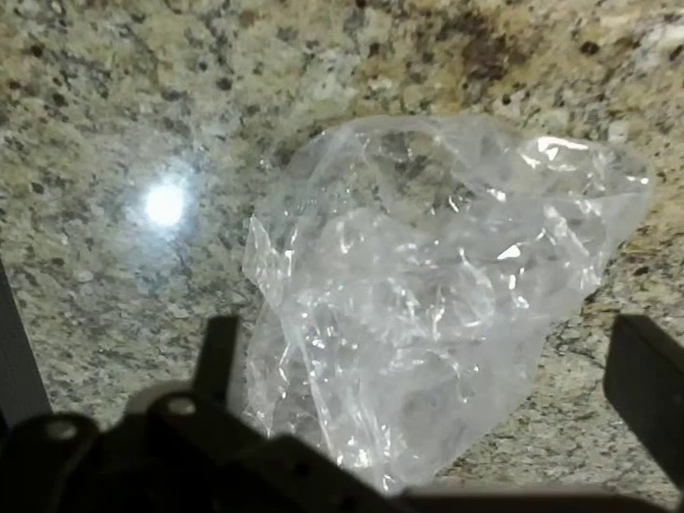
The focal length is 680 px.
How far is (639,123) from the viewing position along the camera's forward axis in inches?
12.35

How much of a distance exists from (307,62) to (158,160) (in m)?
0.096

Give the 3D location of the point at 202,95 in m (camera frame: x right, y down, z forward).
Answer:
(-0.064, -0.074, 0.309)

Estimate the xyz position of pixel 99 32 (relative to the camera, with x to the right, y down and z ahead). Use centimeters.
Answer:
(-10.4, -9.6, 28.7)

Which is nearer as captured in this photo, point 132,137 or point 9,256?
point 132,137

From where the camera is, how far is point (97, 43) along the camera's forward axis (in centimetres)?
29.1

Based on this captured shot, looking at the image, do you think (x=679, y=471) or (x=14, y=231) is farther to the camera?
(x=14, y=231)

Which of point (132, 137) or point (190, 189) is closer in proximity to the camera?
point (132, 137)

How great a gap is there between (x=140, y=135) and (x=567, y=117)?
0.654 ft

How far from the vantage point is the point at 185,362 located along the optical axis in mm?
472

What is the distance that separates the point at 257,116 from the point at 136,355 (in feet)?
0.755

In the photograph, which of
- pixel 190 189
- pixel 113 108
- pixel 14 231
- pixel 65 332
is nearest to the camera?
pixel 113 108

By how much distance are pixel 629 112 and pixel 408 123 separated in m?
0.097

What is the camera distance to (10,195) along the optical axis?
1.175 ft

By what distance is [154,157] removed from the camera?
0.336 metres

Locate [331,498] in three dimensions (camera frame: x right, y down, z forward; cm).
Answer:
(-0.1, 3.1, 8.5)

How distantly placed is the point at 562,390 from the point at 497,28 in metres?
0.287

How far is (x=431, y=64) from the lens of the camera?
0.965 feet

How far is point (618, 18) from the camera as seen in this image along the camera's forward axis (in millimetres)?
281

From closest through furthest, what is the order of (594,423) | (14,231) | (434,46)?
(434,46), (14,231), (594,423)

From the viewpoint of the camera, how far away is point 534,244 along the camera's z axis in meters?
0.331

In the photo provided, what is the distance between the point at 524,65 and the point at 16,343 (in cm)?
218.8

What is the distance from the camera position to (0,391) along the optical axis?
7.694 ft
